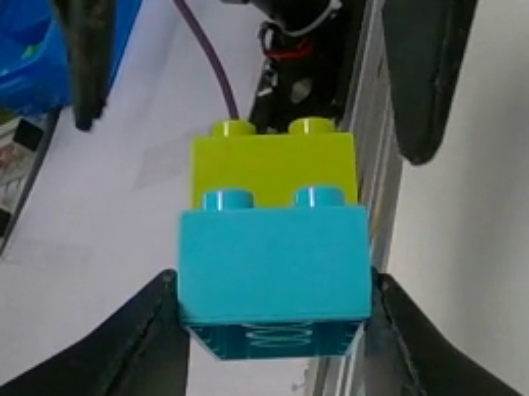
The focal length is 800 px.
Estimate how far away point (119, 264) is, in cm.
66.8
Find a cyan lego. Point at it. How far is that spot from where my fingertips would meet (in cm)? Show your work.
Where the fingertips would meet: at (279, 293), depth ≈ 14.9 cm
Cyan lego: at (274, 282), depth ≈ 12.9 cm
Ahead = object depth - fingertip depth = 12.9 - 14.9 = -2.0 cm
Right of the fingertips ≈ 0.0 cm
Down from the fingertips ≈ -0.4 cm
Distance = sqrt(ahead^2 + right^2 + down^2) = sqrt((-2.0)^2 + 0.0^2 + (-0.4)^2) = 2.0 cm
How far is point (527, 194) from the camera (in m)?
0.406
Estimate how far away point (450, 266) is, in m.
0.421
